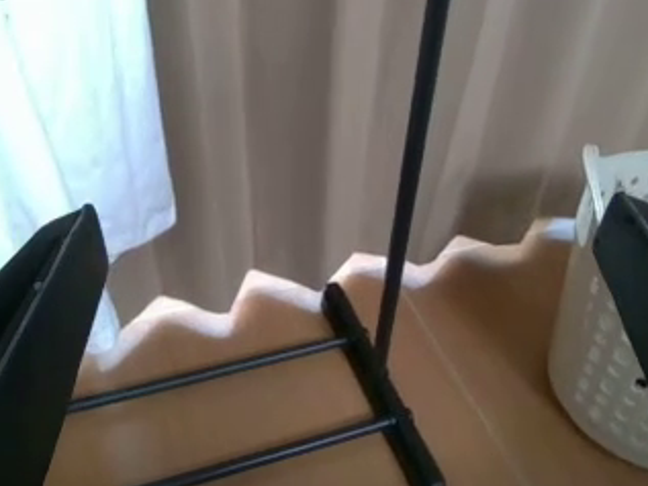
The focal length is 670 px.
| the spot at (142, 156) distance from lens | 29.7 inches. |
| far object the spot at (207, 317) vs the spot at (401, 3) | The spot at (207, 317). |
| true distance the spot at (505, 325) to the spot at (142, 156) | 27.4 inches. |
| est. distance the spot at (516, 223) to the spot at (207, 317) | 22.8 inches. |
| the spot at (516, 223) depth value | 48.7 inches. |
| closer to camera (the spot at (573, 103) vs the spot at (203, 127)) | The spot at (203, 127). |
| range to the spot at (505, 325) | 45.5 inches. |
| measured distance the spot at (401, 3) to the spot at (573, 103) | 14.1 inches. |
